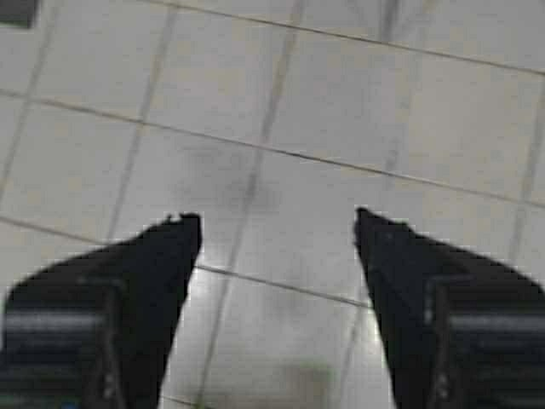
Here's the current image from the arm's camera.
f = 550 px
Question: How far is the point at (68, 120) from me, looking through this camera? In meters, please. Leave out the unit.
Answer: 1.27

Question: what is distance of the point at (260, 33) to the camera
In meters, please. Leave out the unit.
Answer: 1.26

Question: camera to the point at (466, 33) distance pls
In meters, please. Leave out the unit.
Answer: 1.22

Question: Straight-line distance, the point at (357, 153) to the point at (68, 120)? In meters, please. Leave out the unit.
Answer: 0.66

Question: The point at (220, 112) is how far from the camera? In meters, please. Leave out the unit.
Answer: 1.25

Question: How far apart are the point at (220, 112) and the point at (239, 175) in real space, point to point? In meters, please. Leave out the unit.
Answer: 0.15

